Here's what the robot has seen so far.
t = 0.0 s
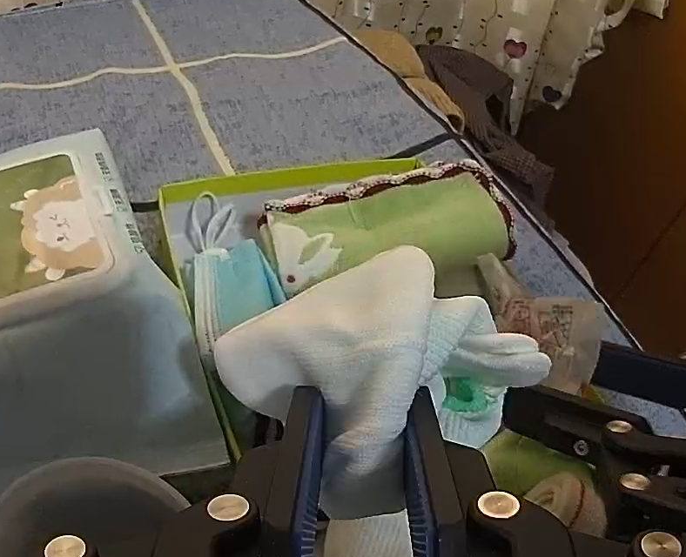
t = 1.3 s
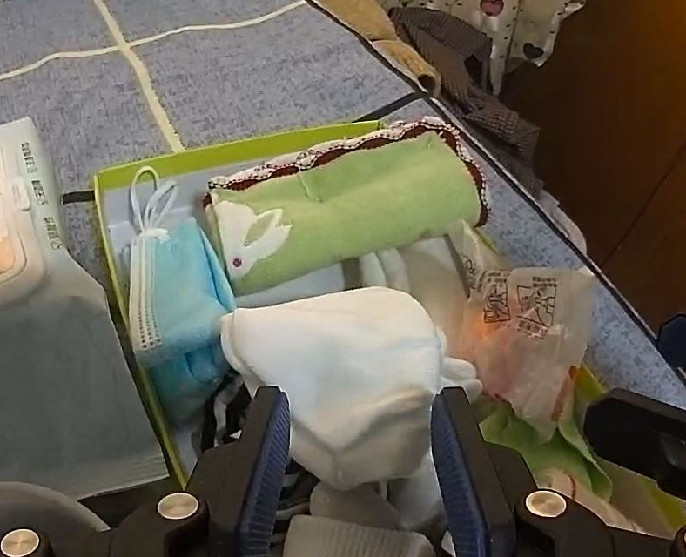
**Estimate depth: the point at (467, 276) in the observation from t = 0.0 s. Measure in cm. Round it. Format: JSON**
{"result_cm": 25}

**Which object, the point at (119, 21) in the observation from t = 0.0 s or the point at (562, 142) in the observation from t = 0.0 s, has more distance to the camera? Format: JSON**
{"result": "point at (562, 142) in the observation from t = 0.0 s"}

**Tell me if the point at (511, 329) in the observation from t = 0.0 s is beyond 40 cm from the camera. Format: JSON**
{"result": false}

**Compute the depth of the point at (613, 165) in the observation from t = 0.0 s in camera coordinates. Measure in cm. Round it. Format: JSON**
{"result_cm": 92}

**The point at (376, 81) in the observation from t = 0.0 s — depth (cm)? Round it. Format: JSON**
{"result_cm": 40}

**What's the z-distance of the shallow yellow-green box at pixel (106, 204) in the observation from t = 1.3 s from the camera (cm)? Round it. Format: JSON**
{"result_cm": 22}

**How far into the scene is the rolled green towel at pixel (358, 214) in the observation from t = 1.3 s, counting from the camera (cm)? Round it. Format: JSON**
{"result_cm": 22}

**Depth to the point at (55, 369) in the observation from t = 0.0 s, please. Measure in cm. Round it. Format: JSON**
{"result_cm": 15}

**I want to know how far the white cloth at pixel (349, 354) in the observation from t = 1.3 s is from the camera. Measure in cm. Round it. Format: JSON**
{"result_cm": 14}

